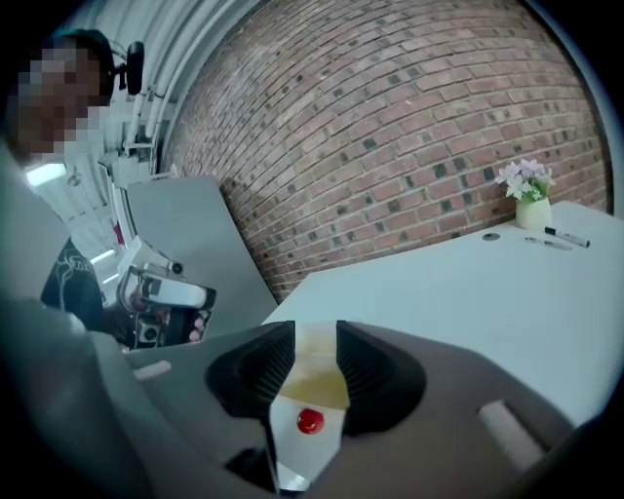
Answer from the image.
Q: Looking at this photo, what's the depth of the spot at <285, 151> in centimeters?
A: 56.0
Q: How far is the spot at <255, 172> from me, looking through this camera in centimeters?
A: 66.7
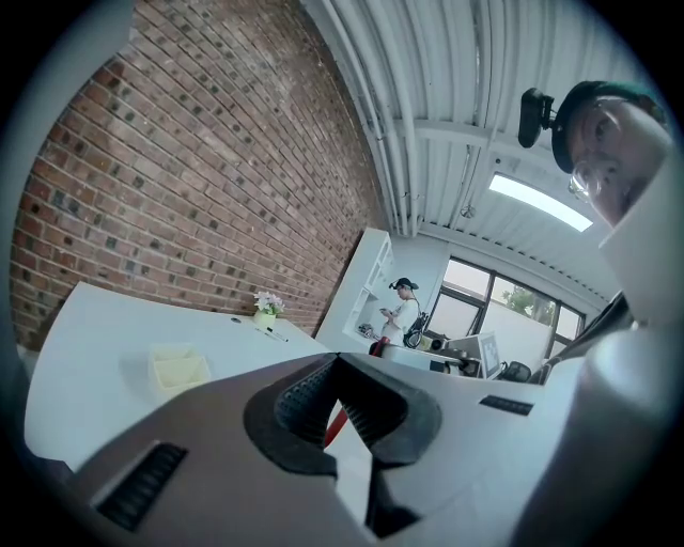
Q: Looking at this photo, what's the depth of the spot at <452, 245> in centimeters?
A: 257.0
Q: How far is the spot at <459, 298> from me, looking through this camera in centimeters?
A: 247.0
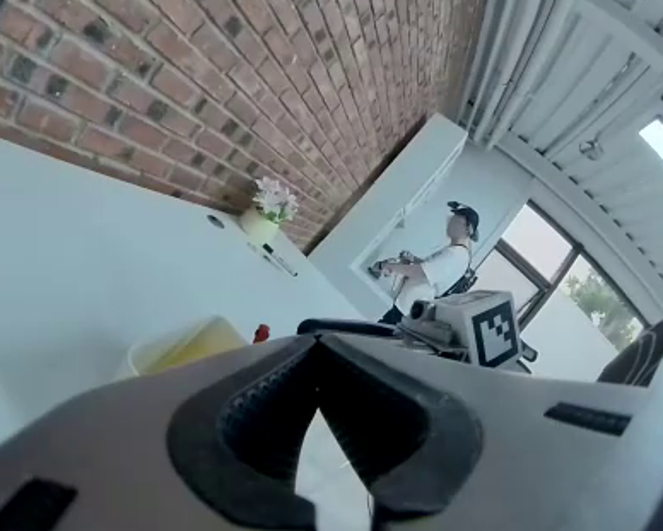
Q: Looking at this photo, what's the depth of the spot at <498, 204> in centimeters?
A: 245.9
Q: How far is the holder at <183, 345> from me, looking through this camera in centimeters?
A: 23.8
